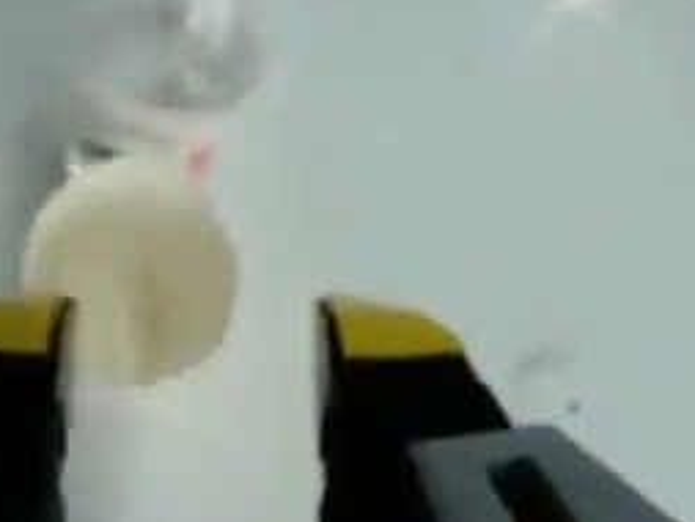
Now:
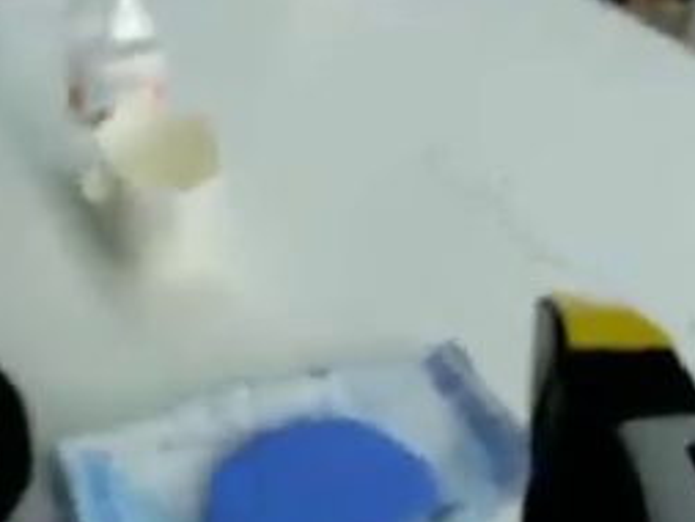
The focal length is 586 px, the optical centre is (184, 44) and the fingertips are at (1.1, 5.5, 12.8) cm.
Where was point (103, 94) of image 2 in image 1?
[107, 132]
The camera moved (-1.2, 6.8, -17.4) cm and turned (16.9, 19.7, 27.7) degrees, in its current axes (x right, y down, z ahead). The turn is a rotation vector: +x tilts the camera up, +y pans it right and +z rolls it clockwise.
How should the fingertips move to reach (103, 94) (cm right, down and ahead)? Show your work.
In image 1: (107, 132)
Lens distortion: small
Without the rotation = (107, 132) rotated by (-16.9, -19.7, -27.7) degrees = (-19, 425)
Shift in y = 425 - 94 = 331 px
Pixels from centre = 425 - 44 = 381 px
Depth = (focal length · move down - pixels from centre · move ahead) / shift = (586 · 6.8 - 381 · (-17.4)) / 331 = (3984.8 - (-6629.4)) / 331 = 10614.2 / 331 = 32.1 cm
Right of the camera = (x - centre x) · depth / focal length = (103 - 184) · 32.1 / 586 = -4.4 cm
Down from the camera = (y - centre y) · depth / focal length = (94 - 44) · 32.1 / 586 = 2.7 cm
Offset = (right, down, depth) - fingertips = (-4.4, 2.7, 32.1) - (1.1, 5.5, 12.8) = (-5.5, -2.8, 19.3) cm
Would the fingertips close on that exact spot? no
